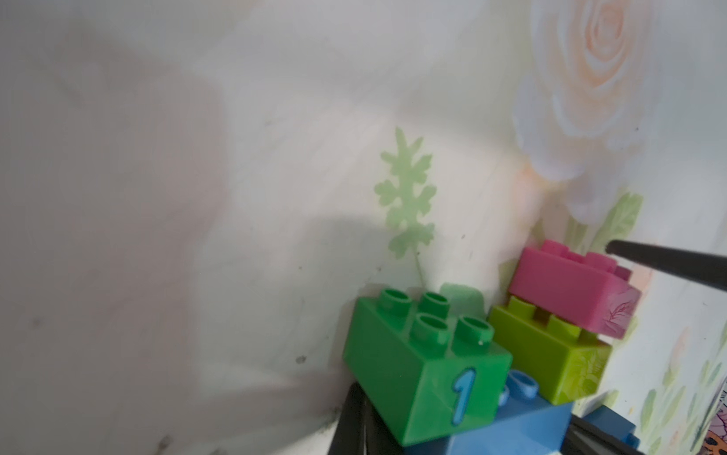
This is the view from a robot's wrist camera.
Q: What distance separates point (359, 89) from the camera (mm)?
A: Approximately 76 mm.
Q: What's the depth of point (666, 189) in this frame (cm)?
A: Approximately 18.2 cm.
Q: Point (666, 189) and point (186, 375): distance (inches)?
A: Approximately 10.3 in.
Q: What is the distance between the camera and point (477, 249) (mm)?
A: Approximately 110 mm.
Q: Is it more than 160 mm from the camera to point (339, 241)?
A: Nope.
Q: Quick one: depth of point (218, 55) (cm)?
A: Approximately 6.1 cm.
